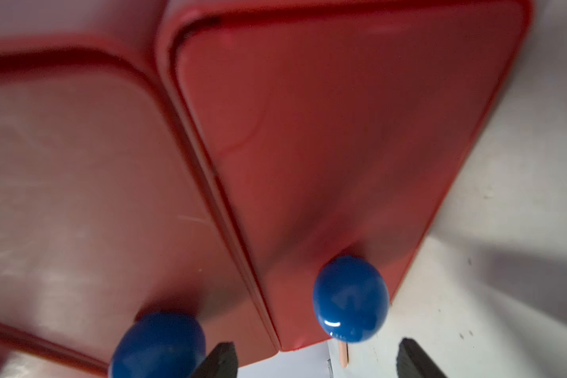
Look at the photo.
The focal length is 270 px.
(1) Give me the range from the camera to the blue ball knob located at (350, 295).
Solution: approximately 9.6 cm
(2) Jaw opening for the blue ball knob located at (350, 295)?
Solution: approximately 2.9 cm
